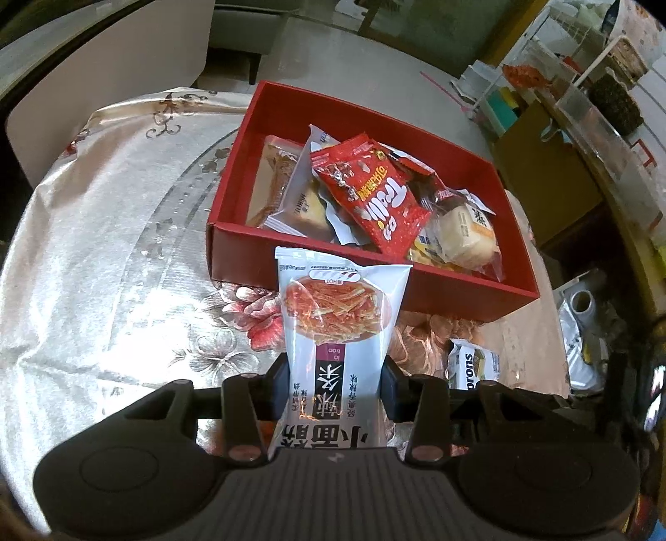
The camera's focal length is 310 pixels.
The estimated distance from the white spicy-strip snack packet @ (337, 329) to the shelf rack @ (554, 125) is 0.873 meters.
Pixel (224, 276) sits 0.212 meters from the camera.
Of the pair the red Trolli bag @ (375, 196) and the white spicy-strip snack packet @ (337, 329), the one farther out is the red Trolli bag.
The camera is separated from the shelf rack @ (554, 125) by 0.591 meters.
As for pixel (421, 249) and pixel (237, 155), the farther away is pixel (421, 249).
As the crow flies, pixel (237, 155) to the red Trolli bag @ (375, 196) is 0.106 meters.
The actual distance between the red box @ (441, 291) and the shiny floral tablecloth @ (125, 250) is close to 0.253 meters.
